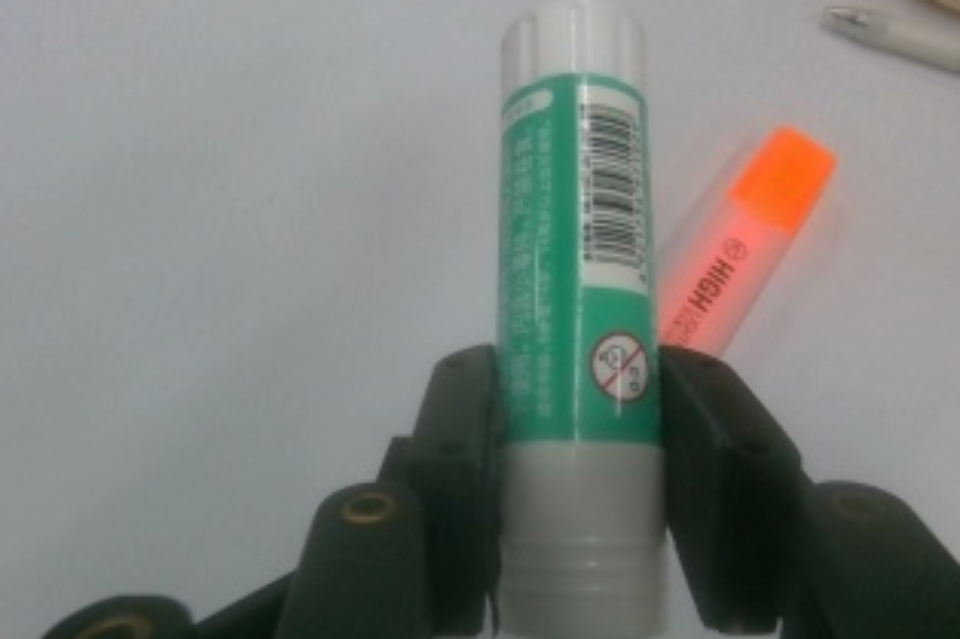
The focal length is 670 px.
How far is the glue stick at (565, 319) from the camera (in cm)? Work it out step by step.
True size: about 2.2 cm
Edges: (499, 319), (652, 319)
Size in pixels = 652 - 499 = 153 px
Distance = focal length * true size / size in pixels = 670 * 2.2 / 153 = 9.6 cm
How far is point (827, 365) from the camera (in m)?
0.201
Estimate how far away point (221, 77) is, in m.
0.211
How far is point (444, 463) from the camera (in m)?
0.074
